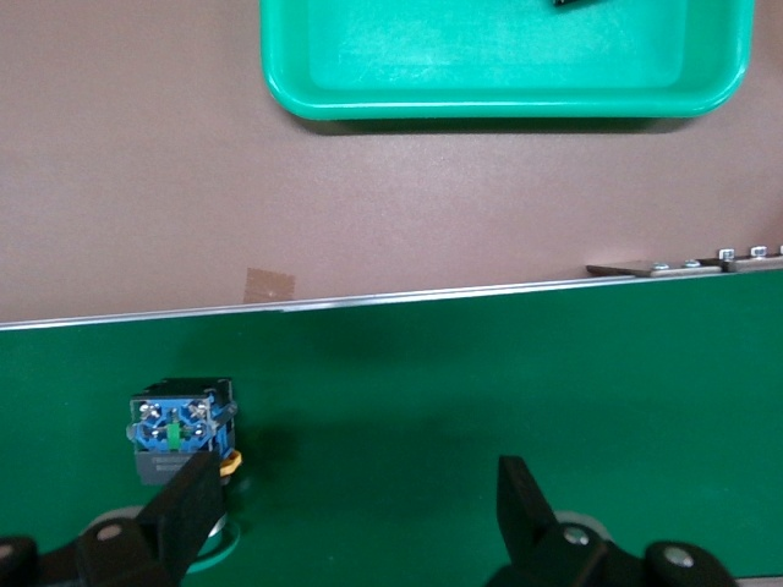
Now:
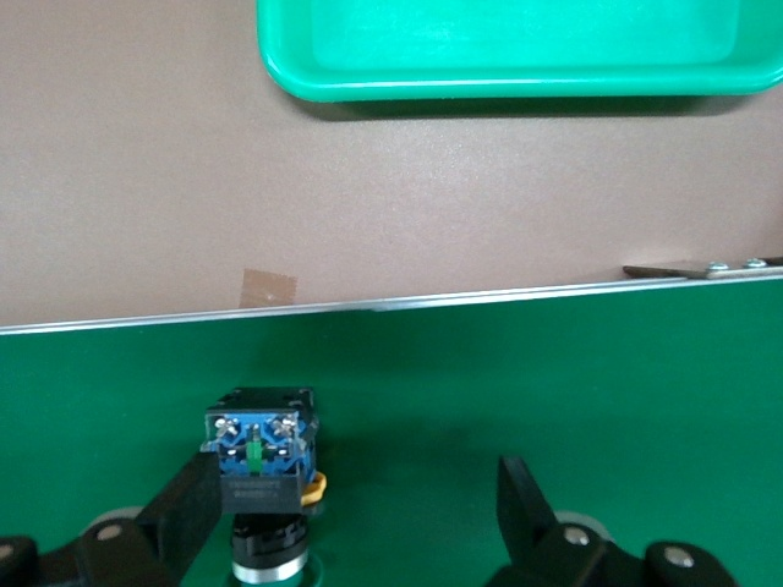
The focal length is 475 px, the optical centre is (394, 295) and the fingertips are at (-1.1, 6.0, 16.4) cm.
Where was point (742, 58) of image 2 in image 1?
[686, 84]
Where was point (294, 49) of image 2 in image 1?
[293, 72]
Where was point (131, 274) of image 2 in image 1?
[143, 273]
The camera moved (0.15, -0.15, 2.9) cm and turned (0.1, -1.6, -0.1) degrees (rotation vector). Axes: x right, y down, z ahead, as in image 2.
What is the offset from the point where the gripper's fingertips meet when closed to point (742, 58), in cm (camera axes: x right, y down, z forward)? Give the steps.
Match in image 1: (686, 84)
Lens distortion: small
Without the rotation = (686, 84) rotated by (-0.1, 1.6, 0.1) degrees = (705, 82)
Disparity in x = 705 - 742 = -37 px
Pixels from centre = 705 - 394 = 311 px
Depth = (focal length * move right - pixels from centre * move ahead) / disparity = (475 * 0.15 - 311 * 2.9) / (-37) = (71.25 - 901.9) / (-37) = -830.65 / (-37) = 22.4 cm
Right of the camera ~ 16.5 cm
Down from the camera ~ -11.3 cm
Offset = (right, down, depth) - fingertips = (16.5, -11.3, 22.4) - (-1.1, 6.0, 16.4) = (17.6, -17.3, 6.0) cm
Would closing now pinch that exact spot? no
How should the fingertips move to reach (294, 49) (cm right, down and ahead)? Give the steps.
Match in image 1: (293, 72)
Lens distortion: small
Without the rotation = (293, 72) rotated by (-0.1, 1.6, 0.1) degrees = (307, 74)
Disparity in y = 74 - 49 = 25 px
Pixels from centre = 74 - 295 = -221 px
Depth = (focal length * move down - pixels from centre * move ahead) / disparity = (475 * (-0.15) - (-221) * 2.9) / 25 = (-71.25 - (-640.9)) / 25 = 569.65 / 25 = 22.8 cm
Right of the camera = (x - centre x) * depth / focal length = (294 - 394) * 22.8 / 475 = -4.8 cm
Down from the camera = (y - centre y) * depth / focal length = (49 - 295) * 22.8 / 475 = -11.8 cm
Offset = (right, down, depth) - fingertips = (-4.8, -11.8, 22.8) - (-1.1, 6.0, 16.4) = (-3.7, -17.8, 6.4) cm
Would closing now pinch that exact spot? no
